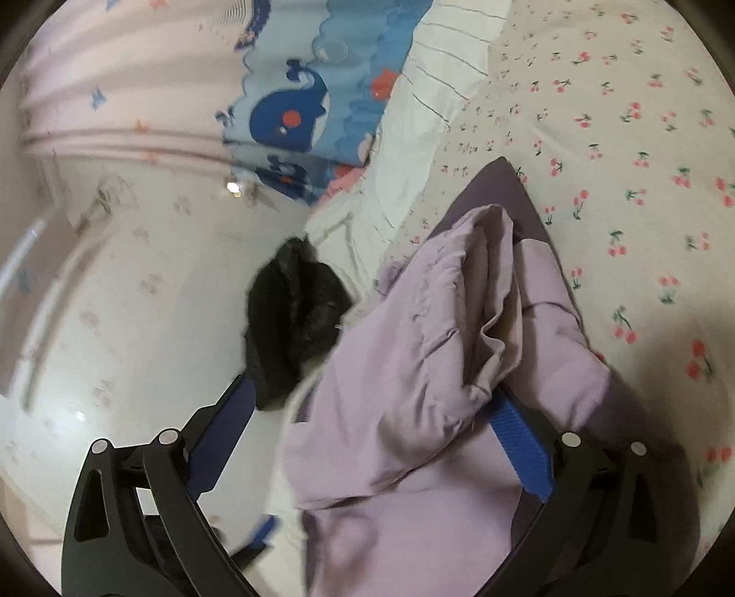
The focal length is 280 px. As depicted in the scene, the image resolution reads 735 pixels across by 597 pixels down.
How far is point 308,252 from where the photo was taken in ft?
2.809

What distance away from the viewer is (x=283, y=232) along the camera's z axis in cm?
129.6

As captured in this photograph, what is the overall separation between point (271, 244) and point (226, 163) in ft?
1.625

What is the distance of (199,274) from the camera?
1.109 m

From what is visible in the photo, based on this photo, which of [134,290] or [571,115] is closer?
[571,115]

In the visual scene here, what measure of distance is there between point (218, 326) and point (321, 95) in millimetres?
934

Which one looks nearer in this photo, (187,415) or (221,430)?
(221,430)

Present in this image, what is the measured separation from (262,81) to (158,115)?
18.04 inches

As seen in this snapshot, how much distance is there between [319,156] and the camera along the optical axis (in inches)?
32.41

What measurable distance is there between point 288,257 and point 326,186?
413 mm

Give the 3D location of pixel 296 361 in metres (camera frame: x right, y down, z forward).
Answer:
(-0.201, 0.183, 0.820)

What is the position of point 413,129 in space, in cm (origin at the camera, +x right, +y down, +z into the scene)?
(10.2, -35.1, 49.5)

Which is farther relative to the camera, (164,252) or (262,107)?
(164,252)

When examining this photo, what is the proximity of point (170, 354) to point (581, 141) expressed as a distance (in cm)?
123.8

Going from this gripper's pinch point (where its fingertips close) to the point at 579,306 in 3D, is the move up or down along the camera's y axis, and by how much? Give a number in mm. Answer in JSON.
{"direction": "up", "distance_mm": 34}

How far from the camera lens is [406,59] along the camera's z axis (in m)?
0.564

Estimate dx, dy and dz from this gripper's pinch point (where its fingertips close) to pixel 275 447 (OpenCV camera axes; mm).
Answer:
(-323, 502, 767)

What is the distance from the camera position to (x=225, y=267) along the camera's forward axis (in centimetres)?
117.5

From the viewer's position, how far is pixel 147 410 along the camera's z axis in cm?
76.5

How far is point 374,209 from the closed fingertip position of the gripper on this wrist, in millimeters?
600

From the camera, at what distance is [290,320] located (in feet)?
2.542

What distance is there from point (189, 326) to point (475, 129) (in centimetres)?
115.1

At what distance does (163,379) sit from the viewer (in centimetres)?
85.1

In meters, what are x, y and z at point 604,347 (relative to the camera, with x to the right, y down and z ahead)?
(0.114, 0.022, 0.096)

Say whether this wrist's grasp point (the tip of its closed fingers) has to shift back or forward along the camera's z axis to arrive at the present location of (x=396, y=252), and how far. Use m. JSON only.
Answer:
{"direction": "forward", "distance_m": 0.395}

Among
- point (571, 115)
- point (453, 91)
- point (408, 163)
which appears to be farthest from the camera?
point (408, 163)

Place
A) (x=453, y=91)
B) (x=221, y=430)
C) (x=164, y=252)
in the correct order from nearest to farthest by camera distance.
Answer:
(x=221, y=430), (x=453, y=91), (x=164, y=252)
